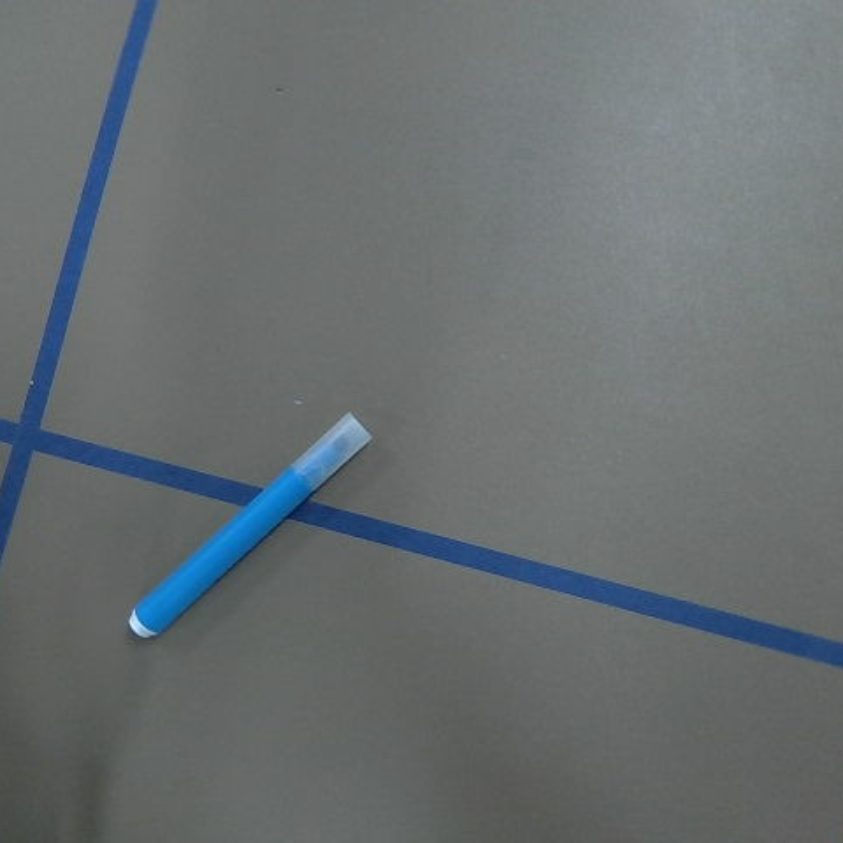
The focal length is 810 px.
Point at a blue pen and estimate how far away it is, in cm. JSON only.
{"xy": [348, 438], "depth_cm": 35.3}
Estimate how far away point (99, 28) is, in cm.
38.8
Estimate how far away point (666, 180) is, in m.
0.362
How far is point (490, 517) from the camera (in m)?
0.354
